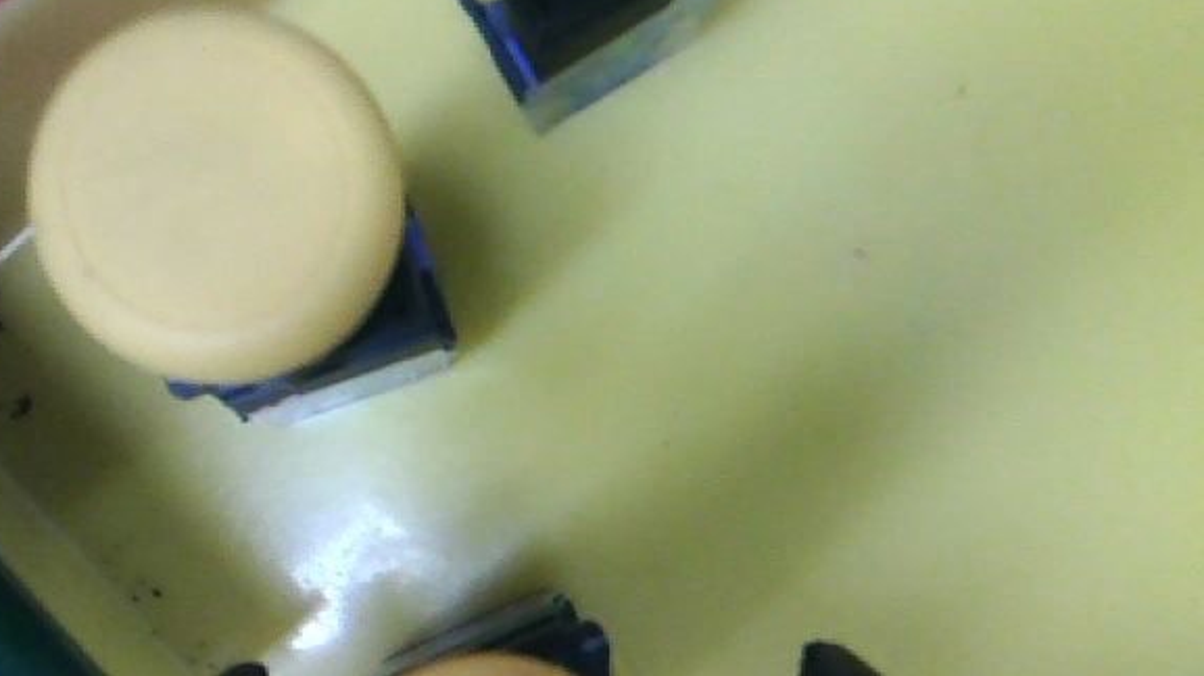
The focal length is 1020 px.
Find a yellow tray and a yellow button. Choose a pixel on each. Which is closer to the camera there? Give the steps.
Yellow tray: pixel (831, 322), depth ≈ 18.5 cm
Yellow button: pixel (218, 205), depth ≈ 10.6 cm
Depths: 10.6 < 18.5
Closer: yellow button
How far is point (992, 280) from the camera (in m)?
0.18
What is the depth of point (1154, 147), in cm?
18.5
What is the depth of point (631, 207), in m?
0.18
